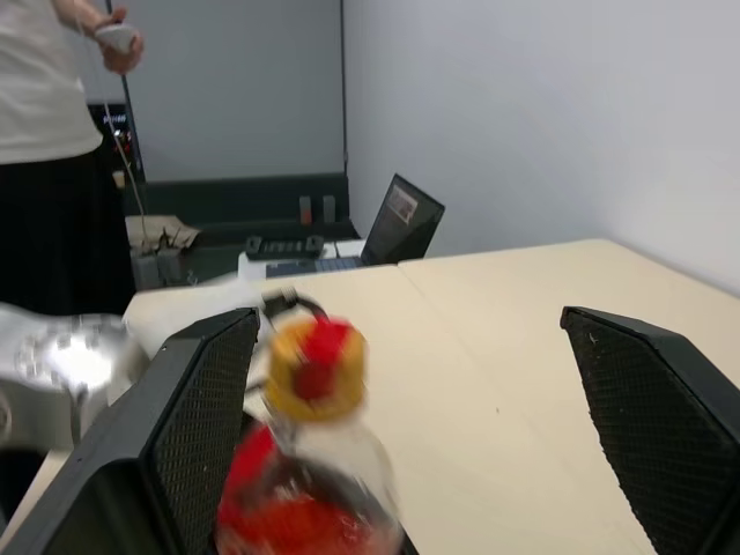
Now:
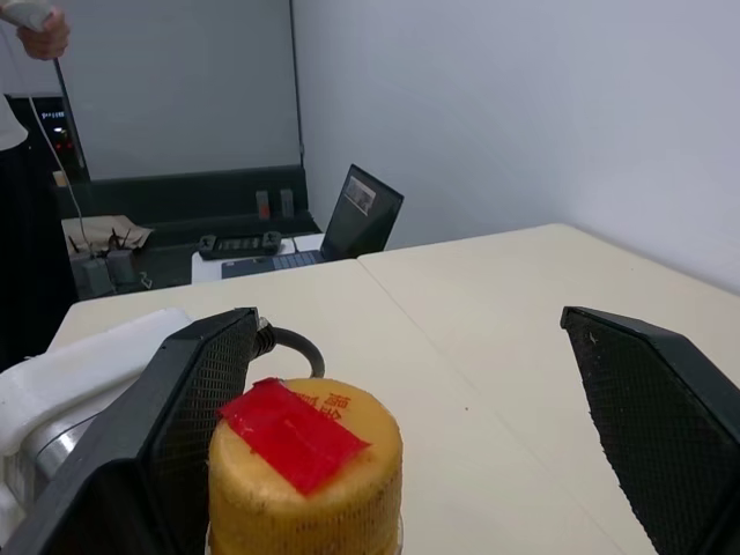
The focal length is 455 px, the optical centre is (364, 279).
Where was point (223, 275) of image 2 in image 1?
[267, 276]
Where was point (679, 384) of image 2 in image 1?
on the gripper
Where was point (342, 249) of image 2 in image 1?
[382, 255]
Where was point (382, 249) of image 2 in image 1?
[422, 256]
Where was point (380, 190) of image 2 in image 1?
[422, 199]
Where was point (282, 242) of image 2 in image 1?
[324, 246]
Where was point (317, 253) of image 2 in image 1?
[358, 259]
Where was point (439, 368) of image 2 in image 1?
[472, 371]
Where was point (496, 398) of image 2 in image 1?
[525, 401]
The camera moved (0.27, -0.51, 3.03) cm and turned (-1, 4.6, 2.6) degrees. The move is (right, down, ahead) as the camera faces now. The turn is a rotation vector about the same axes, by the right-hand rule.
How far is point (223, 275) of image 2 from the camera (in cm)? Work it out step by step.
Match in image 1: (267, 276)
Lens distortion: small
With the camera's turn undone = (267, 276) rotated by (1, -4.6, -2.6) degrees = (228, 273)
Shift in x = 228 - 223 = 5 px, too small to triangulate
Estimated depth ≈ 97.4 cm
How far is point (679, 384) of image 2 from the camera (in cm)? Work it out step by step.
Match in image 1: it moves with the camera, so can't triangulate
Estimated depth ≈ 6.7 cm
